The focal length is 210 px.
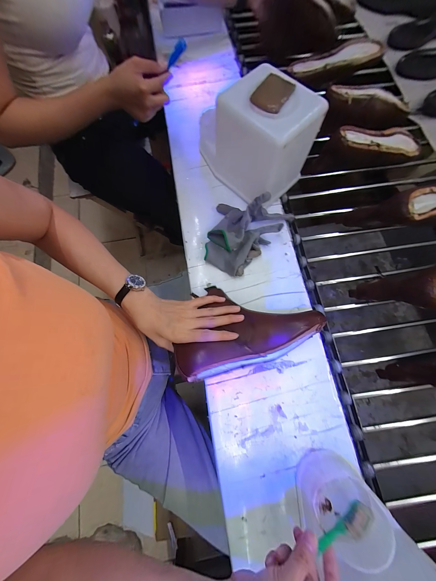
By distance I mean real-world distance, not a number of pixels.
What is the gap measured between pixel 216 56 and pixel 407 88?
61.5 centimetres

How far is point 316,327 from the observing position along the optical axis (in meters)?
0.341

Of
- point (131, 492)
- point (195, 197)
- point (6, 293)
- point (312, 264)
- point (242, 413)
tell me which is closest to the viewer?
point (6, 293)

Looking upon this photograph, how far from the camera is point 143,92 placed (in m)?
0.382

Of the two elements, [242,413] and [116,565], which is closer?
[116,565]

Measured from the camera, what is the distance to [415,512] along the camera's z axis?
353mm

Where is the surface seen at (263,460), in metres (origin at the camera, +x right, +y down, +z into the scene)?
(0.076, 0.285, 0.345)

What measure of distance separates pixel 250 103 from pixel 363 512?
0.578m

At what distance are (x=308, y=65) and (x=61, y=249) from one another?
0.824 meters

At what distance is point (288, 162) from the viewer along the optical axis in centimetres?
38.5

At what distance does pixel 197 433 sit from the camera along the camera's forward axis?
477 millimetres

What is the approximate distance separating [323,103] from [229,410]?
1.794 ft

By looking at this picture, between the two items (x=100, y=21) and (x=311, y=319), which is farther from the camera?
(x=100, y=21)

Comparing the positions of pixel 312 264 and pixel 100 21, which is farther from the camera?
pixel 100 21

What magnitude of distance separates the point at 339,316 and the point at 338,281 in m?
0.183

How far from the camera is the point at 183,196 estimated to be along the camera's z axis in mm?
504

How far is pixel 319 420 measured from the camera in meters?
0.361

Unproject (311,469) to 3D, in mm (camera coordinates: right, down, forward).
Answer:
(144, 275, 316)

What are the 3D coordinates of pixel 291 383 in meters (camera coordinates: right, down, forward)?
(0.134, 0.170, 0.376)

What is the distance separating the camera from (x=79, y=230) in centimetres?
31.7

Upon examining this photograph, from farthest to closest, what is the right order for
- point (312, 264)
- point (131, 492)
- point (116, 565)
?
point (131, 492), point (312, 264), point (116, 565)

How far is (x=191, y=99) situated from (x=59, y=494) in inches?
32.11

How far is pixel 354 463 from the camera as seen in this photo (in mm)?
336
